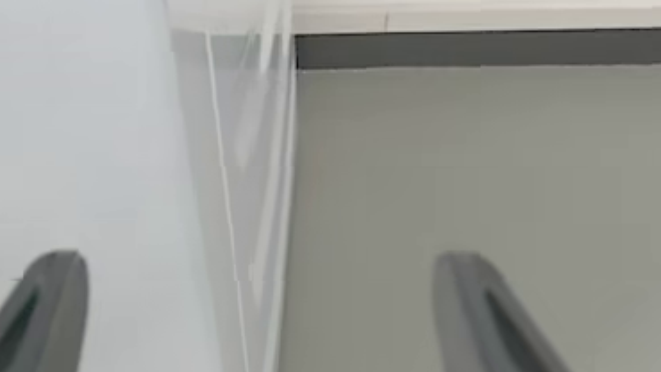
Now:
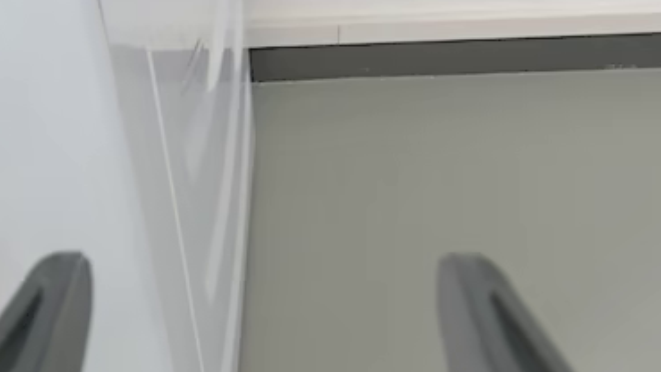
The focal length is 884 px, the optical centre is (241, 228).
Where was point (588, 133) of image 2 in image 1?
[645, 130]
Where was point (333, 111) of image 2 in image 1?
[379, 102]
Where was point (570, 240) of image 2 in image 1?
[625, 241]
